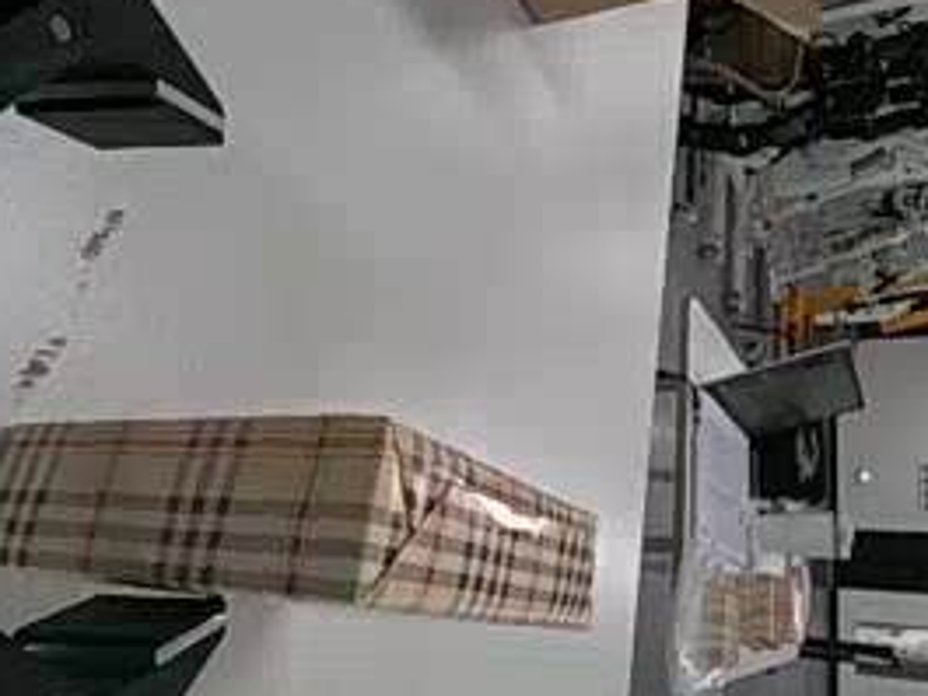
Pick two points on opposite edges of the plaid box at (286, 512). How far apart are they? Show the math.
Physical span ≈ 3.1 cm
Endpoints: (278, 594), (296, 416)
Span in the image = √((296 − 278)² + (594 − 416)²) = 179 px
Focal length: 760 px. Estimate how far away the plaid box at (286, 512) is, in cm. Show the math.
Distance from the camera = focal length × physical span / span in the image = 760 × 3.1 / 179 = 13.2 cm
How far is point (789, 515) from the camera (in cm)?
148.9
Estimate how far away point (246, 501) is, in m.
0.134
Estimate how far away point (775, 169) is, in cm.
456.0
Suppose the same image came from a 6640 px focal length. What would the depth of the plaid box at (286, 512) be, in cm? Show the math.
Distance from the camera = focal length × physical span / span in the image = 6640 × 3.1 / 179 = 115.0 cm
